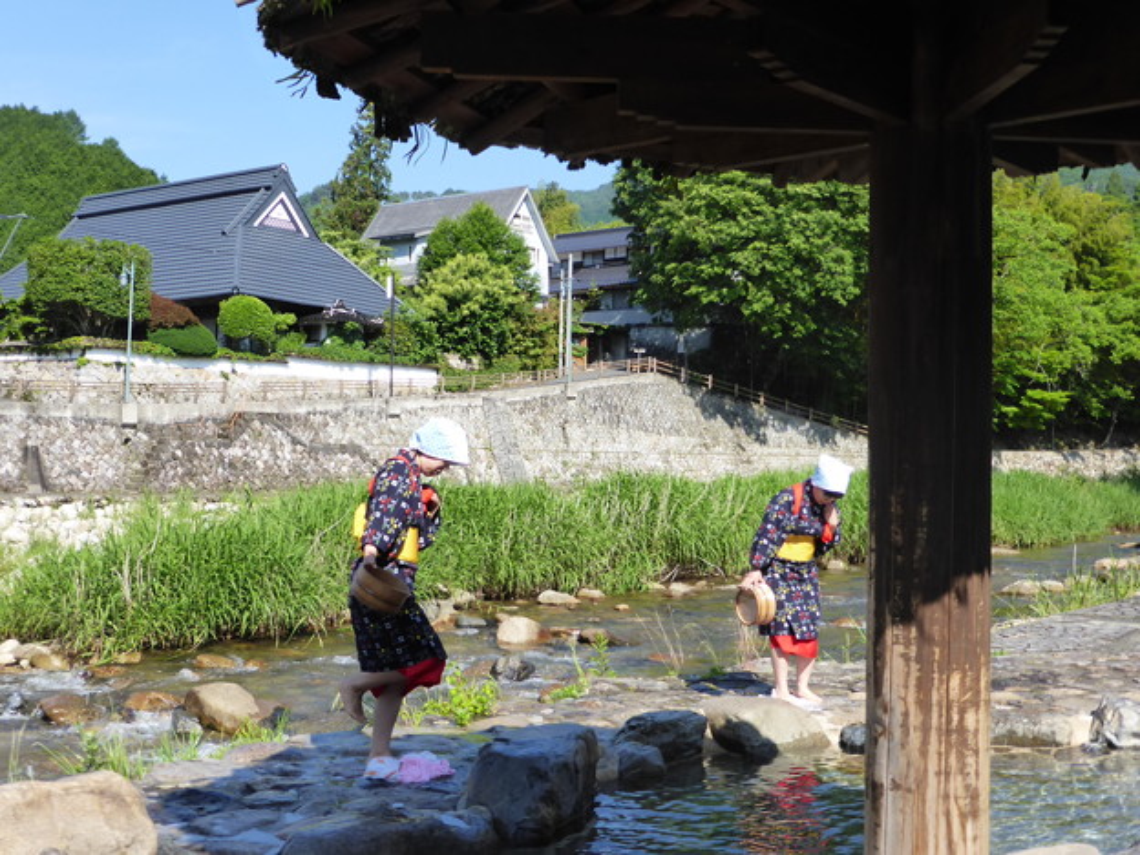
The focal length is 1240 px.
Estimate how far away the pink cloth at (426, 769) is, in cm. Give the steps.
Endpoints: (394, 773), (453, 773)
Real size ≈ 27.5 cm
Size in pixels = 453 - 394 = 59 px
Distance = focal length * real size / size in pixels = 1240 * 27.5 / 59 = 578.0 cm
